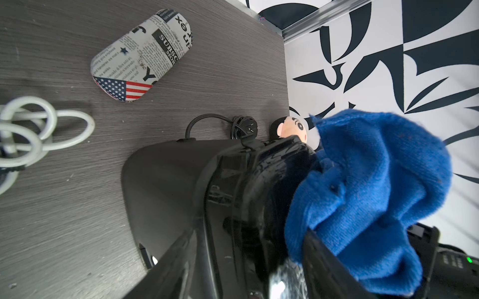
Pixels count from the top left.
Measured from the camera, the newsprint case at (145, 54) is 0.226 meters away.
